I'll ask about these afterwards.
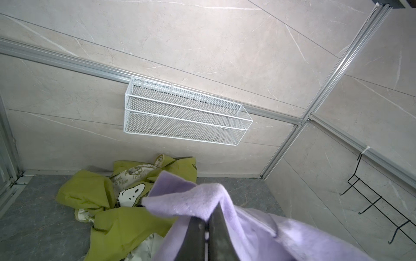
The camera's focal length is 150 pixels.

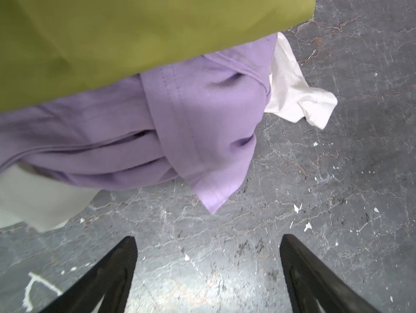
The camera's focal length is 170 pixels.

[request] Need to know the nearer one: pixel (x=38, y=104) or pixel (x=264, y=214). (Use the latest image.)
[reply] Pixel (x=38, y=104)
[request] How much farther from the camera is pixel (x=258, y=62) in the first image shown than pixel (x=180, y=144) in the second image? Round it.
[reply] 47 cm
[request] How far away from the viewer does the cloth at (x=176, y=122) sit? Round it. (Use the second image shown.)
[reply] Roughly 10 cm
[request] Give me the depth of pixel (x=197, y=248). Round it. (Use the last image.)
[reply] Roughly 17 cm
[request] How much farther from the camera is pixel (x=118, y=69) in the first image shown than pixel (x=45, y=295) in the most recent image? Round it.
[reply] 32 cm
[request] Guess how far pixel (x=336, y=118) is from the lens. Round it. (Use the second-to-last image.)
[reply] Roughly 68 cm
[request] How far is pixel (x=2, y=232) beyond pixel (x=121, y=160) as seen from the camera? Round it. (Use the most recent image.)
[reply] Roughly 3 cm
